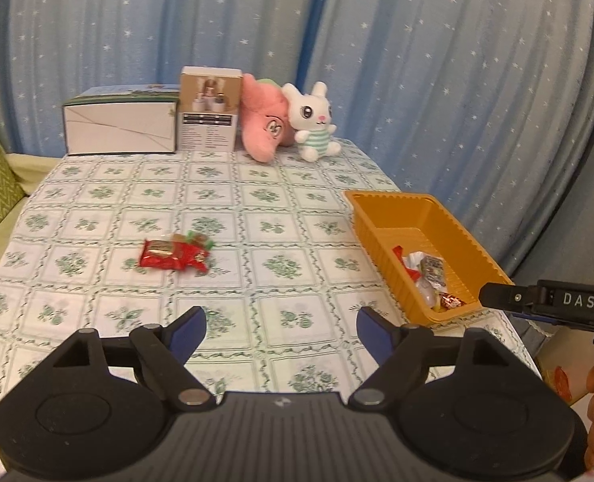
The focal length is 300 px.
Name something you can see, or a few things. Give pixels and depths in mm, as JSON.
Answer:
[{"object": "pink plush", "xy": [265, 121], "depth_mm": 651}, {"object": "red snack pack", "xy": [171, 255], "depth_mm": 355}, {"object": "tablecloth", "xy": [249, 209], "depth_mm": 504}, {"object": "starry blue curtain", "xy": [410, 66], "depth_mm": 798}, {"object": "orange tray", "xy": [390, 209], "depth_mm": 536}, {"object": "white box", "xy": [119, 125], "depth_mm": 533}]

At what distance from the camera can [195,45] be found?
0.734 metres

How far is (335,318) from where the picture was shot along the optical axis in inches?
14.49

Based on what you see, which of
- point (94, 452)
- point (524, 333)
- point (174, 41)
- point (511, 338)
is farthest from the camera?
point (524, 333)

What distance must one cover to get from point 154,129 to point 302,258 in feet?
1.408

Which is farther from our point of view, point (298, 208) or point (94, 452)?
point (298, 208)

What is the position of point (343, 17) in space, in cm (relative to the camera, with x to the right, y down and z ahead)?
(13.9, -62.5, 66.0)

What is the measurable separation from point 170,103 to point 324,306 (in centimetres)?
50.4

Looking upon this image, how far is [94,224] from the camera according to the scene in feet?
1.292

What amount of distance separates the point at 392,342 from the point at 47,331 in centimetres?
36.1

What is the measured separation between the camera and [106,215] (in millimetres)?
415

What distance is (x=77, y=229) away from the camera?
0.377 meters

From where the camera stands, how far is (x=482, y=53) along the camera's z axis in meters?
0.701

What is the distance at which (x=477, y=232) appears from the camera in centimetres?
116.4

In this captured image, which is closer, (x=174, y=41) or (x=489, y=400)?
(x=489, y=400)

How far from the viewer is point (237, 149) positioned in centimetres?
68.9

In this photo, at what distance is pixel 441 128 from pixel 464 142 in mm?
137

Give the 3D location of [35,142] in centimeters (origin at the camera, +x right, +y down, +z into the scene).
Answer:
(-112.1, -42.7, 87.1)
